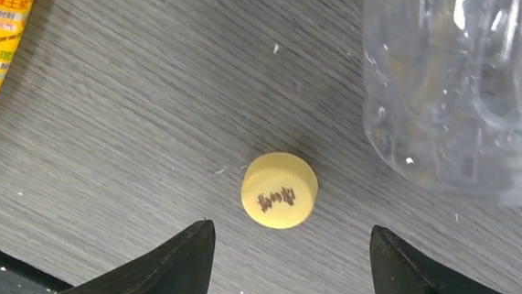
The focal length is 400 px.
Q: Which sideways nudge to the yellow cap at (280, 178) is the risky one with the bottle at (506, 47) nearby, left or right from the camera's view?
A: right
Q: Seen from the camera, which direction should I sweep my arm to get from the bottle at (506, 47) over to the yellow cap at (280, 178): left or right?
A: left
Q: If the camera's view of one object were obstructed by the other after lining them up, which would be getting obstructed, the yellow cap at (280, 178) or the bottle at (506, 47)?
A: the yellow cap
